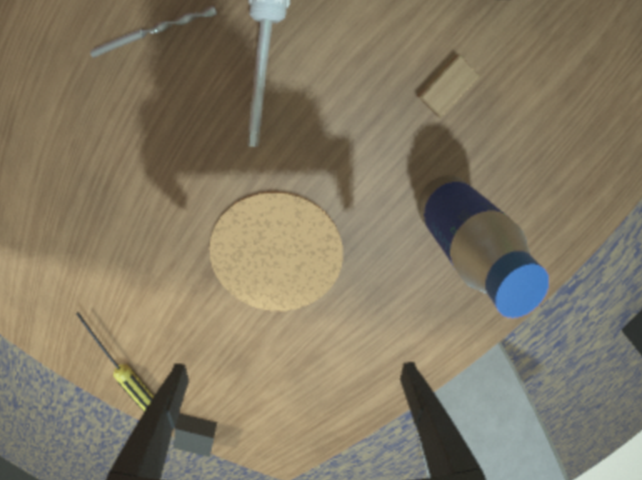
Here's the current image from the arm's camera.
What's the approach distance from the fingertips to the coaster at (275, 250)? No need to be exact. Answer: 11 centimeters from the fingertips.
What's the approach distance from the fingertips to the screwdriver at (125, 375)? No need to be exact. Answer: 12 centimeters from the fingertips.
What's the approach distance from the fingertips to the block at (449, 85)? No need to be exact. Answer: 9 centimeters from the fingertips.
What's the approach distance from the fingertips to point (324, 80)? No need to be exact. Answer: 11 centimeters from the fingertips.
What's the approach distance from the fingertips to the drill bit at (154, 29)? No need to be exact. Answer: 10 centimeters from the fingertips.
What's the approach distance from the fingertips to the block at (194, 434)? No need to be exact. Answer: 12 centimeters from the fingertips.
